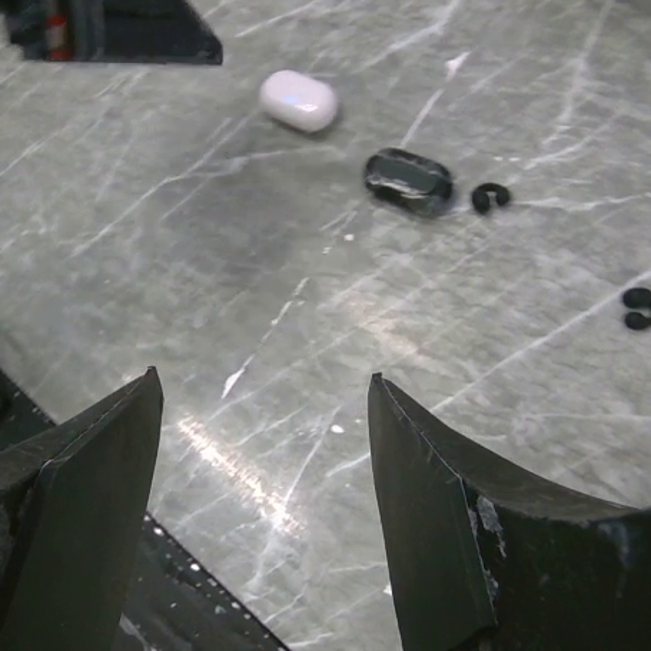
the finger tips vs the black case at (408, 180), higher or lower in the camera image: lower
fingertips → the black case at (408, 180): 0.289 meters
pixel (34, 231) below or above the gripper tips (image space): above
